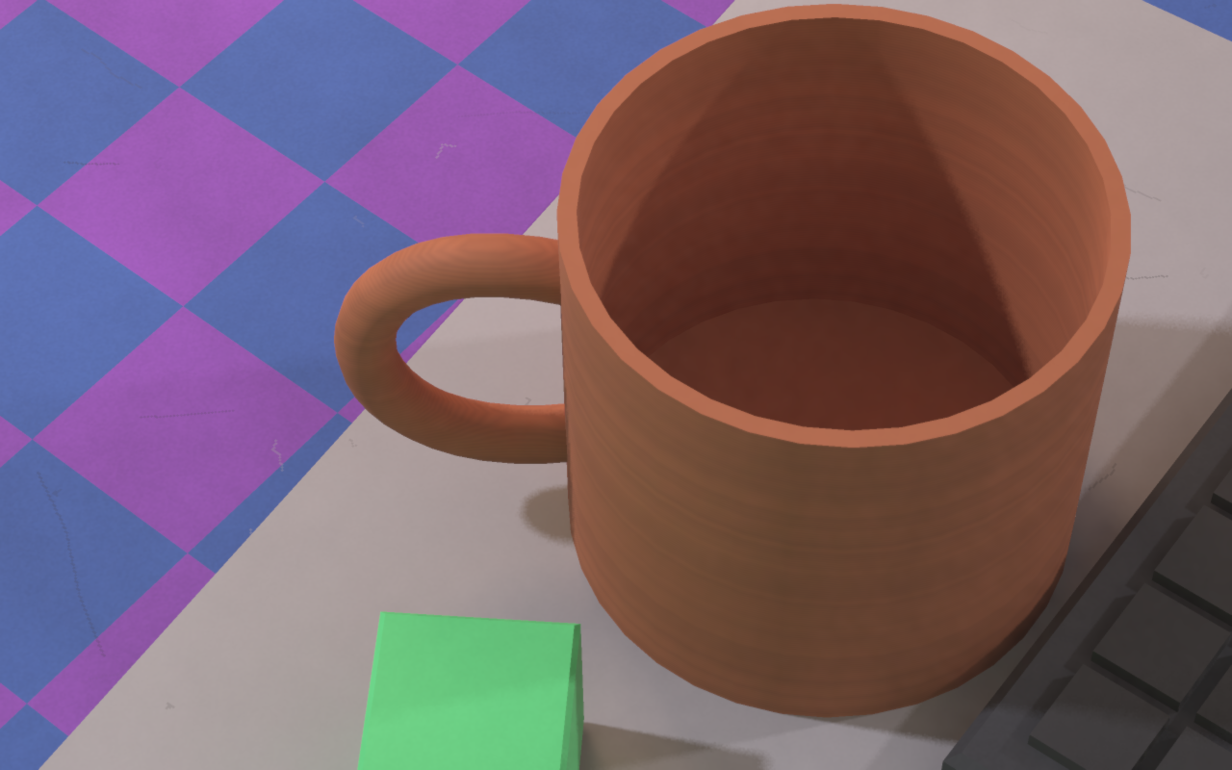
* **estimated depth of the mug at <805, 298>:** 52.8 cm
* **breadth of the mug at <805, 298>:** 10.7 cm
